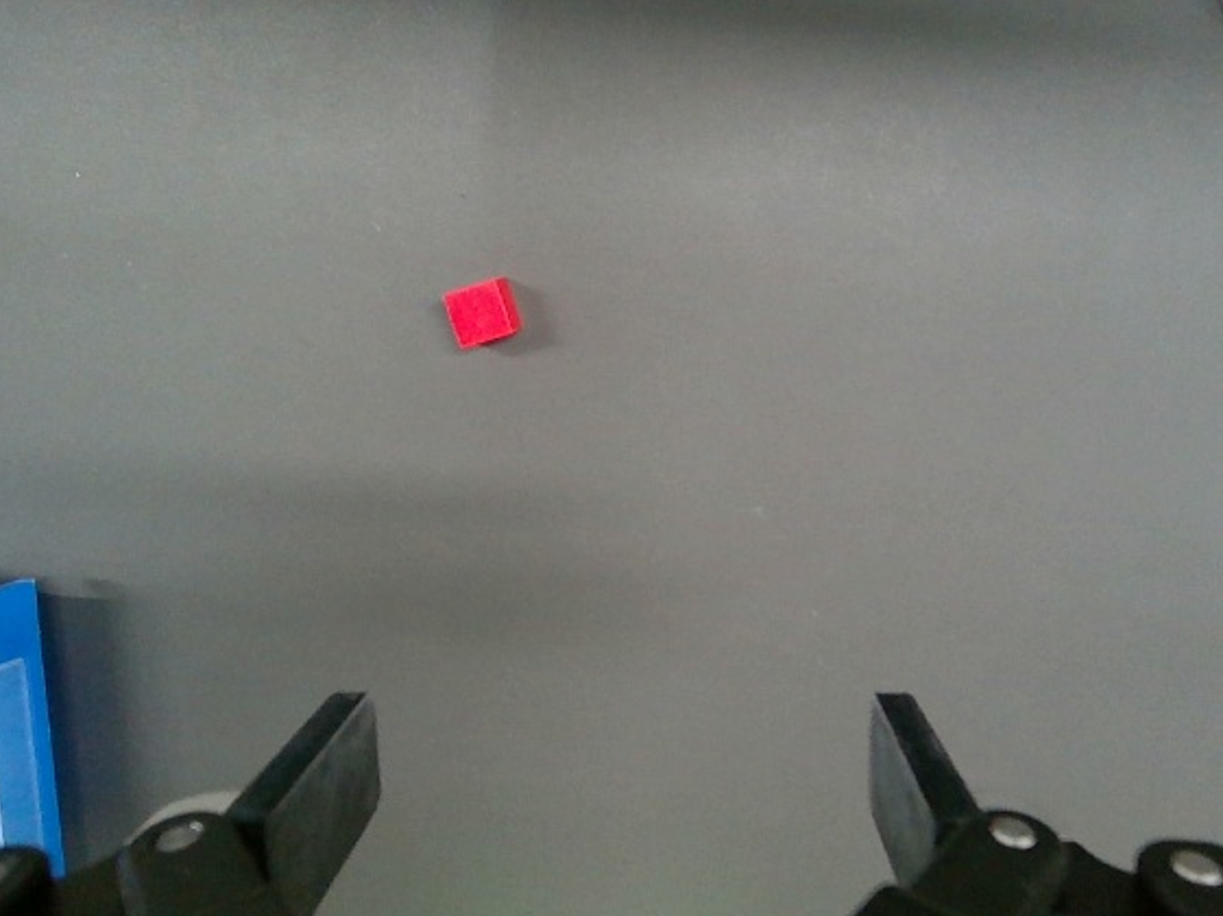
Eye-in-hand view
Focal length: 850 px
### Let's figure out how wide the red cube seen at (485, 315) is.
The width across the red cube seen at (485, 315) works out to 0.043 m.

